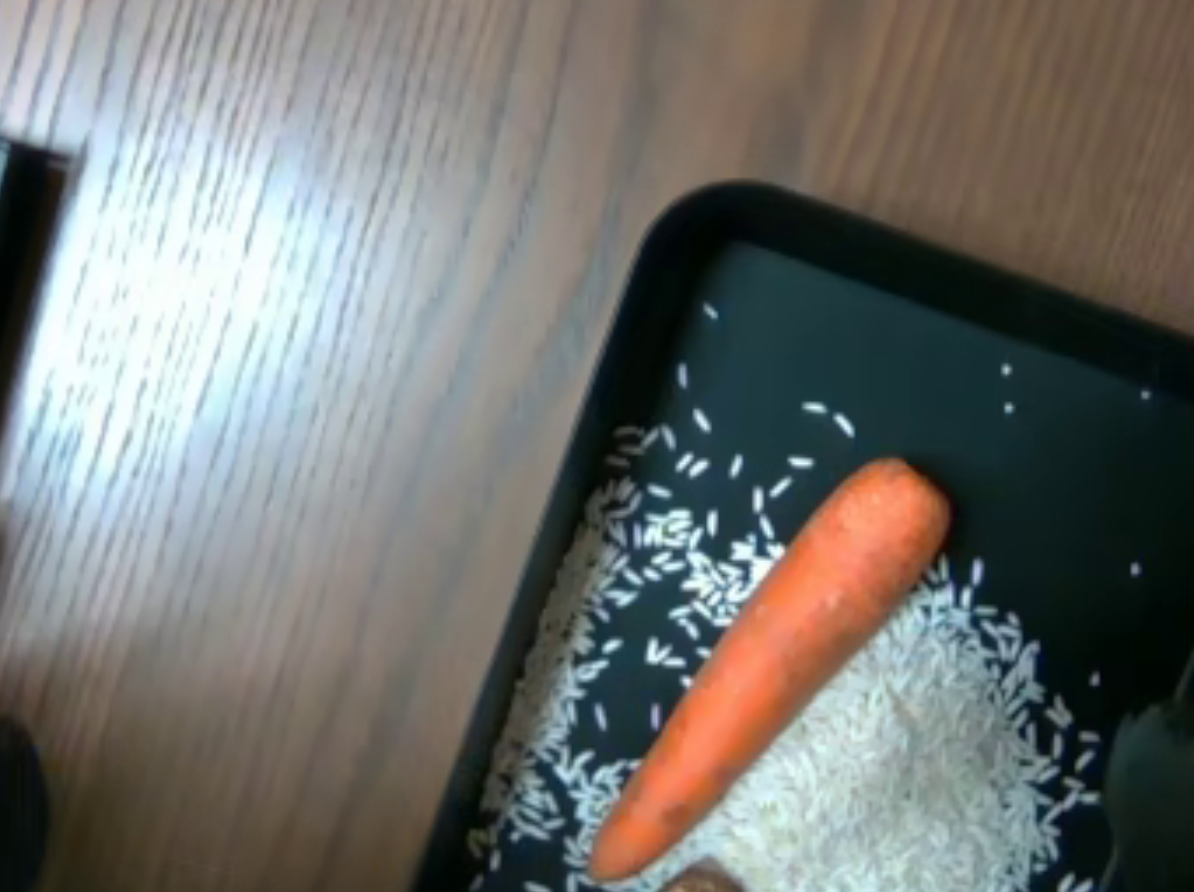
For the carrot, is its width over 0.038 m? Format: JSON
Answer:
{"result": false}
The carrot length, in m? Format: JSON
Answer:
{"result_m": 0.133}
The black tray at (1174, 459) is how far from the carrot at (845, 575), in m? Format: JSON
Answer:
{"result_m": 0.098}
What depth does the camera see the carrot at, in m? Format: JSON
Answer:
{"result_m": 0.277}
